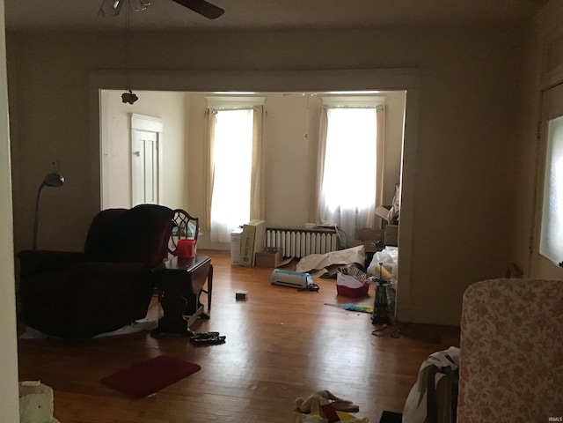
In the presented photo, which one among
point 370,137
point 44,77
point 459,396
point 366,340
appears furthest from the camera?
point 370,137

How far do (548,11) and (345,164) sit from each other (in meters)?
3.76

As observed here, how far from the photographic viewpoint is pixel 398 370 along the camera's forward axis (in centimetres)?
345

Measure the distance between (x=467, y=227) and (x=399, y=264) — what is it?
652 mm

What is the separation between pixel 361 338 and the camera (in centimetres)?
405

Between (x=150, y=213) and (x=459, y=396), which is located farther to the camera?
(x=150, y=213)

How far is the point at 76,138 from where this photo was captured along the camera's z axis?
4832 millimetres

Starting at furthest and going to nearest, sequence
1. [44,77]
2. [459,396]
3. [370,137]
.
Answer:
[370,137]
[44,77]
[459,396]

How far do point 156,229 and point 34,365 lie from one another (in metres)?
1.29

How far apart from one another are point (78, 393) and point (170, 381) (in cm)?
54

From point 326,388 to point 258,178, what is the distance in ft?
14.7

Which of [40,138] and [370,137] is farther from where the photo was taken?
[370,137]

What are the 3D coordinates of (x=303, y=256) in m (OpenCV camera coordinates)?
(0.30, 0.64, 7.11)

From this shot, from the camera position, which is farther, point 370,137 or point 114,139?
point 370,137

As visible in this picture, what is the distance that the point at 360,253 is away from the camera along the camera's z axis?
6.39m

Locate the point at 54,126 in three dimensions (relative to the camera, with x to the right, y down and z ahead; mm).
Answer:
(-2176, -815, 4855)

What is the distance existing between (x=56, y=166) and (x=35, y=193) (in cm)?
35

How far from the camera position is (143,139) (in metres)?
6.13

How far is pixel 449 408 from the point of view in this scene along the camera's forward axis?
2189 mm

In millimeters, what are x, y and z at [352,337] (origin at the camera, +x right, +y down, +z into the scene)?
(570, 1016, 4070)

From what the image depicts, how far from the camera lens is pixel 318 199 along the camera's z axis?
23.4 ft

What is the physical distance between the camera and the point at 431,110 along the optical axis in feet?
14.0

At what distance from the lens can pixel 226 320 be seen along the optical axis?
445 centimetres
